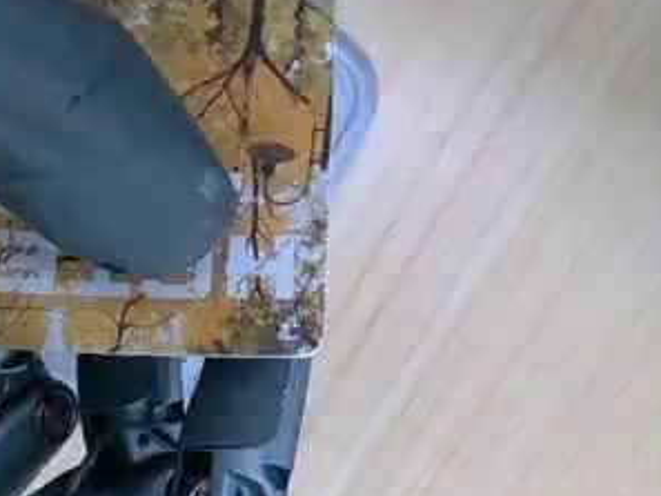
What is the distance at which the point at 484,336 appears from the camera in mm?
236

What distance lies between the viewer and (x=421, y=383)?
0.228m

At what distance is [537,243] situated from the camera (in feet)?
0.782

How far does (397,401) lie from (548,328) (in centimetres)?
4.6

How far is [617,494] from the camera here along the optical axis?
0.274m

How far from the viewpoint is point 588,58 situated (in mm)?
235

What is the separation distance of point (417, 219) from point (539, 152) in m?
0.036

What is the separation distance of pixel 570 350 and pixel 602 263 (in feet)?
0.075

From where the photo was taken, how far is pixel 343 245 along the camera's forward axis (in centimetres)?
20.9

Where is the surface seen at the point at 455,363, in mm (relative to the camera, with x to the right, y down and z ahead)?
(29, 28, 233)

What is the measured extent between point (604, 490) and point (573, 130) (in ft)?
0.333

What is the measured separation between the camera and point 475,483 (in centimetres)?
24.5

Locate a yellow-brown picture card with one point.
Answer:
(228, 30)

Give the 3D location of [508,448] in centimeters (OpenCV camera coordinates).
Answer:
(4.4, 5.1, 24.7)

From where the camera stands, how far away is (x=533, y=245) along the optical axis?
238 mm
